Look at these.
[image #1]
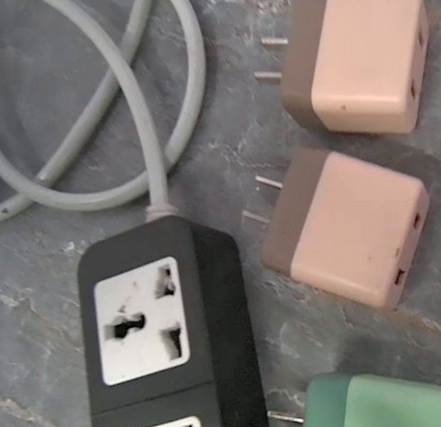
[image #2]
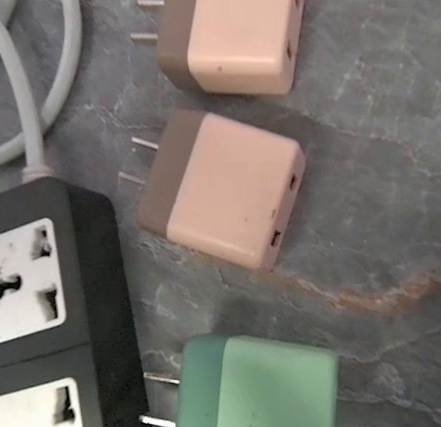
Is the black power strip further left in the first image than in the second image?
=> No.
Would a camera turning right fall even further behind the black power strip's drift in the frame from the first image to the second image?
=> Yes.
